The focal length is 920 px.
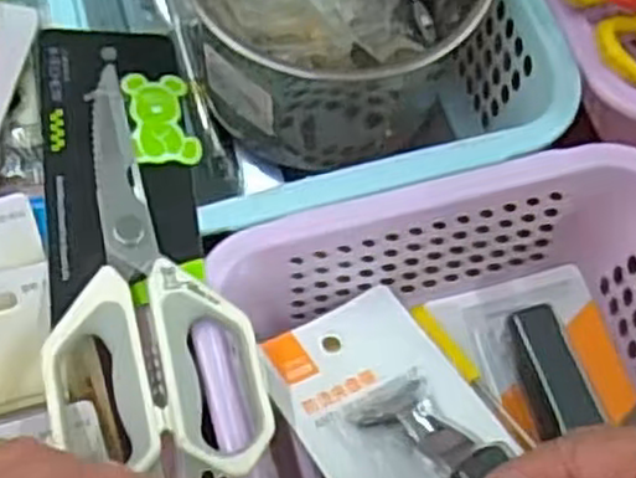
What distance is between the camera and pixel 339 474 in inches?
17.13

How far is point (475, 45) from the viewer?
21.81 inches

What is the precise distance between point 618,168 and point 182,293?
223 millimetres

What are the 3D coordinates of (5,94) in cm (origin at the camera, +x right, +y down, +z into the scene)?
(-17.7, -8.1, 50.8)

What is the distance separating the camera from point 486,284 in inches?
20.56

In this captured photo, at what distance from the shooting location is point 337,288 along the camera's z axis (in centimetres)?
48.9

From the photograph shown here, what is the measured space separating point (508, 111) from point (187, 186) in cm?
19.5

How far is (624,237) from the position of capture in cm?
49.7

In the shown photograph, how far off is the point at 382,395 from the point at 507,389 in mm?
83

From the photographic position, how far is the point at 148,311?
416 mm

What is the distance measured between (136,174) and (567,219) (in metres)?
0.236

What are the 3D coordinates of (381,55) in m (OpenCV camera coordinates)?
(0.034, -0.102, 0.525)

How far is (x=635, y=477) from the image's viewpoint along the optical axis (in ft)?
0.998

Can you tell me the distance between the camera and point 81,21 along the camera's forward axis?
0.492m

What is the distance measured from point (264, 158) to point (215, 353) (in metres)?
0.155

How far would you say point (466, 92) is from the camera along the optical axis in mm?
570

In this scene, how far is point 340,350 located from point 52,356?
0.151 m

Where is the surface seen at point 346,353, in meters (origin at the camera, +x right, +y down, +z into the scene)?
(0.013, 0.058, 0.473)
